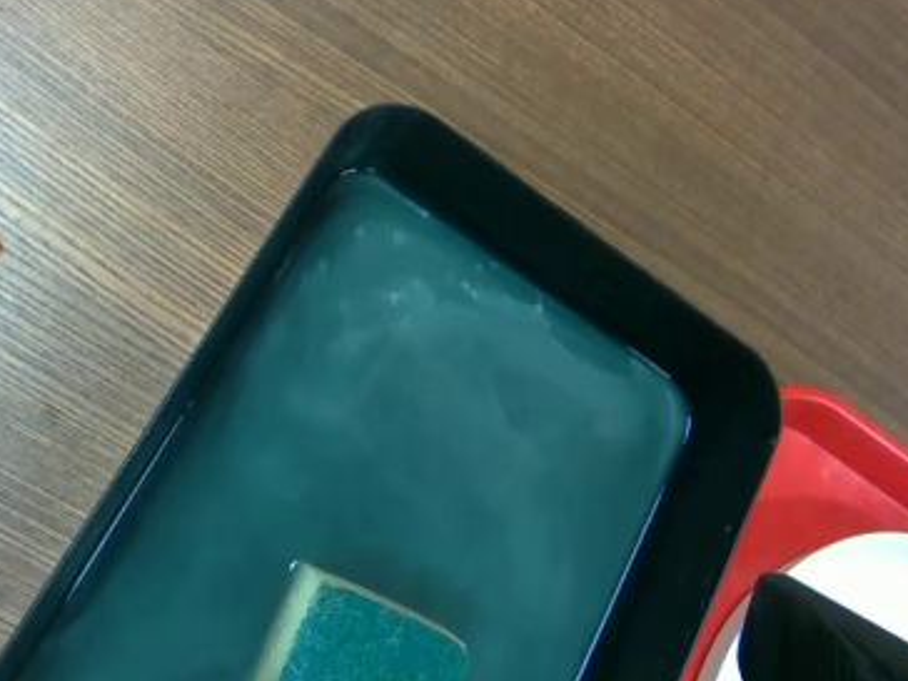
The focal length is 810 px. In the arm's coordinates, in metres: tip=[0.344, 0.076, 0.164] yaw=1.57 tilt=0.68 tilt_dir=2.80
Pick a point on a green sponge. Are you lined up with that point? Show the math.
Green sponge: pixel (357, 674)
Going straight down, the gripper lands at: (195, 532)
Offset right in the image ≈ 0.047 m
Offset up in the image ≈ -0.040 m
Image right, in the arm's axes = (cos(yaw), sin(yaw)) = (cos(1.57), sin(1.57)) = (0.001, 1.000)
Image up, in the arm's axes = (-sin(yaw), cos(yaw)) = (-1.000, 0.001)
Move = offset right · image right + offset up · image up = 0.047 · (0.001, 1.000) + (-0.040) · (-1.000, 0.001) = (0.040, 0.047) m
Goal = tip + move = (0.344, 0.076) + (0.040, 0.047) = (0.384, 0.123) m
Length of the move = √(0.040² + 0.047²) = 0.062 m
Lined up (within 0.02 m)? 0.062 ≥ 0.02, so no
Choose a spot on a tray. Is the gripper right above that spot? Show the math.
Tray: pixel (846, 487)
Going straight down, the gripper lands at: (195, 532)
Offset right in the image ≈ 0.264 m
Offset up in the image ≈ 0.015 m
Image right, in the arm's axes = (cos(yaw), sin(yaw)) = (cos(1.57), sin(1.57)) = (0.001, 1.000)
Image up, in the arm's axes = (-sin(yaw), cos(yaw)) = (-1.000, 0.001)
Move = offset right · image right + offset up · image up = 0.264 · (0.001, 1.000) + 0.015 · (-1.000, 0.001) = (-0.015, 0.264) m
Goal = tip + move = (0.344, 0.076) + (-0.015, 0.264) = (0.329, 0.340) m
Length of the move = √((-0.015)² + 0.264²) = 0.264 m
Lined up (within 0.02 m)? 0.264 ≥ 0.02, so no
